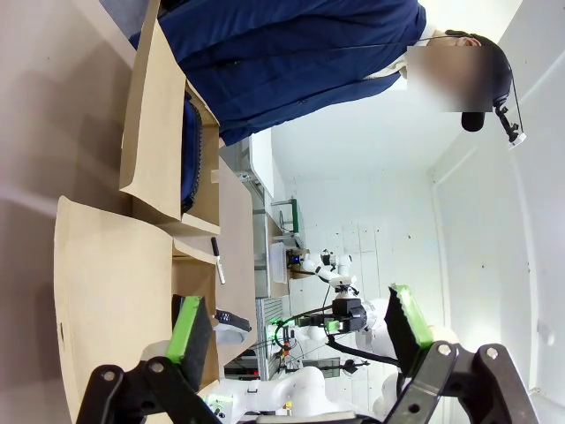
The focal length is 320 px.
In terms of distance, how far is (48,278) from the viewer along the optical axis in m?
0.279

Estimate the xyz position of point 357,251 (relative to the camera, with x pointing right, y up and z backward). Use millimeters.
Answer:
(946, -438, -3968)

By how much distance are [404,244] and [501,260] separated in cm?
142.0

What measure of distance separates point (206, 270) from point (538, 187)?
2.772 m

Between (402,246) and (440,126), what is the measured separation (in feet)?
5.237

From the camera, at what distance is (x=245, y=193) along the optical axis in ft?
3.981

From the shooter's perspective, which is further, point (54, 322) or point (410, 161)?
point (410, 161)

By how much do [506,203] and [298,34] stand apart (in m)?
2.911

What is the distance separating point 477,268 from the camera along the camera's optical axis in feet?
10.157

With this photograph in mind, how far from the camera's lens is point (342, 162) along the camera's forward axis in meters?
3.870

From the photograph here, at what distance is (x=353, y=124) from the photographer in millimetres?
3157

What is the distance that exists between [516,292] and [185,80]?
3.154 metres

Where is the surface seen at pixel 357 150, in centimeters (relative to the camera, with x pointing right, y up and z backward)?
(87.0, 77.0, -361.3)

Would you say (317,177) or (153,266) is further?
(317,177)

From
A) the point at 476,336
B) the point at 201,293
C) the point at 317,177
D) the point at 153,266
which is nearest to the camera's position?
the point at 153,266

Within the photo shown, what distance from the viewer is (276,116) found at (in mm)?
806

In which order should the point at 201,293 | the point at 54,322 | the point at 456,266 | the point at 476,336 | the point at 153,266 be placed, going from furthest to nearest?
the point at 456,266 → the point at 476,336 → the point at 201,293 → the point at 153,266 → the point at 54,322

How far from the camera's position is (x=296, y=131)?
3227 millimetres

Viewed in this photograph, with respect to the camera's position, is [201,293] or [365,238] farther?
[365,238]

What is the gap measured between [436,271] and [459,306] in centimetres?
57.3

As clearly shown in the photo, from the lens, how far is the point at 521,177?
231.3 cm

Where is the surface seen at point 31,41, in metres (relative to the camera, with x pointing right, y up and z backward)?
(-0.282, 0.196, -0.238)

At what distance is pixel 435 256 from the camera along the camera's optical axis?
3.870 metres
